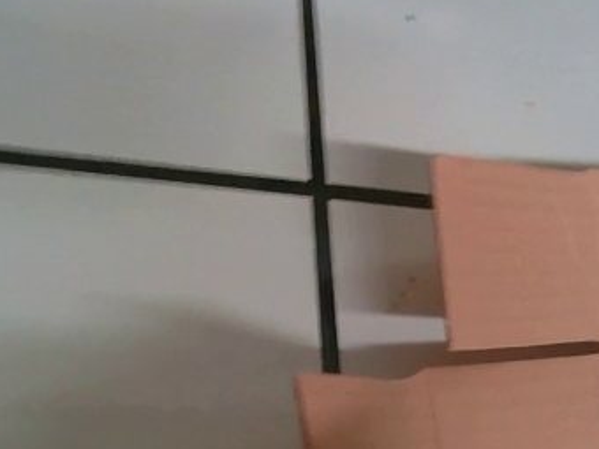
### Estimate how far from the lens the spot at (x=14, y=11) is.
0.149 m from the camera.

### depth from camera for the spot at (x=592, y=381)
It's 0.152 m away.

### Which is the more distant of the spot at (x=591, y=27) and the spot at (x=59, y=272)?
The spot at (x=591, y=27), it's more distant.

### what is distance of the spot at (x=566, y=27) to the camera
Roughly 0.199 m.

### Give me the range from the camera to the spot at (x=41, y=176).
The camera is 0.135 m from the spot at (x=41, y=176).

